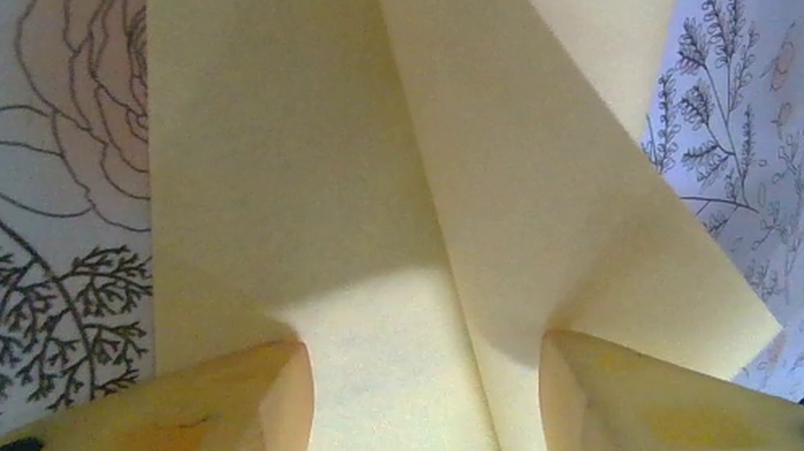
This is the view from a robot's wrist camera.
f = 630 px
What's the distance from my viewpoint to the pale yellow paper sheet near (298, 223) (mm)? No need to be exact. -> 85 millimeters
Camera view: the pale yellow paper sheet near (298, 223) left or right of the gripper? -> left
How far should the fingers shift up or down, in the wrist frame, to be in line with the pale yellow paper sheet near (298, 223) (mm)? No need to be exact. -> 24 millimeters up
